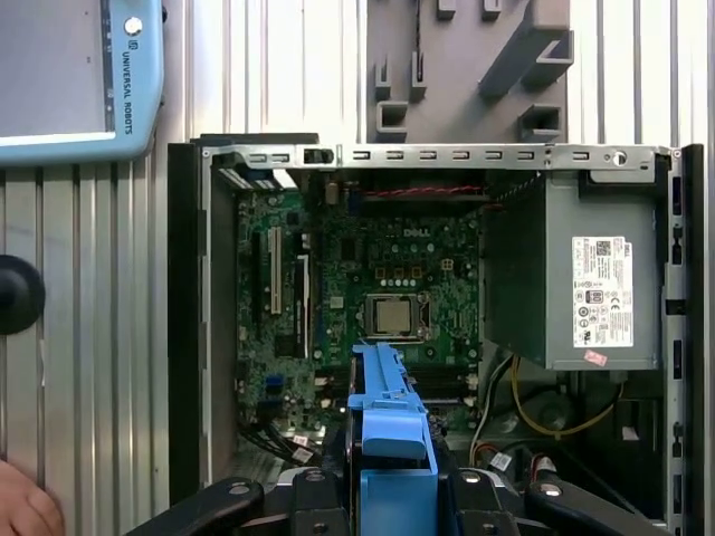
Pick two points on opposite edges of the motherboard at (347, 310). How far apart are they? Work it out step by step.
Physical size ≈ 24.3 cm
Endpoints: (239, 310), (479, 310)
Apparent size = 479 − 239 = 240 px
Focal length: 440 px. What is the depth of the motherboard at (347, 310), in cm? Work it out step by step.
Distance = focal length × physical size ÷ apparent size = 440 × 24.3 ÷ 240 = 44.5 cm
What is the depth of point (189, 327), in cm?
29.1
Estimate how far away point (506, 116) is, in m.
0.457
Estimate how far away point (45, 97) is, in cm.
43.4
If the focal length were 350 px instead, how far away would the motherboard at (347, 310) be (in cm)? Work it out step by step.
Distance = focal length × physical size ÷ apparent size = 350 × 24.3 ÷ 240 = 35.4 cm
